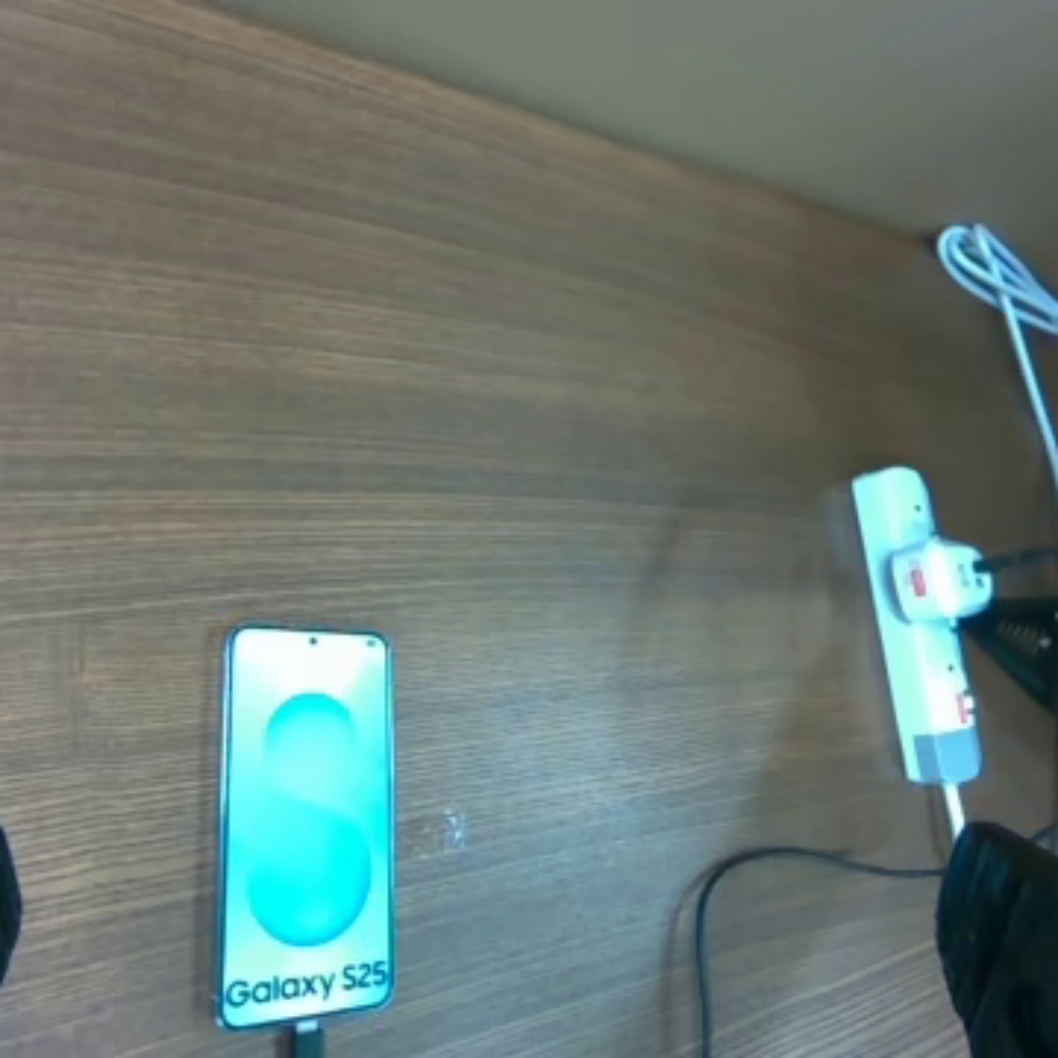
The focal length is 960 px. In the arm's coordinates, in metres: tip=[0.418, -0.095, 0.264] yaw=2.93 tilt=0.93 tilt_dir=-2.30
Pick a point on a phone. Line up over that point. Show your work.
Phone: at (304, 841)
Spot straight below the gripper: (27, 845)
Offset right in the image ≈ 0.096 m
Offset up in the image ≈ 0.003 m
Image right, in the arm's axes = (cos(yaw), sin(yaw)) = (cos(2.93), sin(2.93)) = (-0.978, 0.210)
Image up, in the arm's axes = (-sin(yaw), cos(yaw)) = (-0.210, -0.978)
Move = offset right × image right + offset up × image up = 0.096 × (-0.978, 0.210) + 0.003 × (-0.210, -0.978) = (-0.095, 0.017) m
Target = tip + move = (0.418, -0.095) + (-0.095, 0.017) = (0.323, -0.078) m
Distance to move = √((-0.095)² + 0.017²) = 0.097 m
Already lined up (within 0.02 m)? 0.097 ≥ 0.02, so no
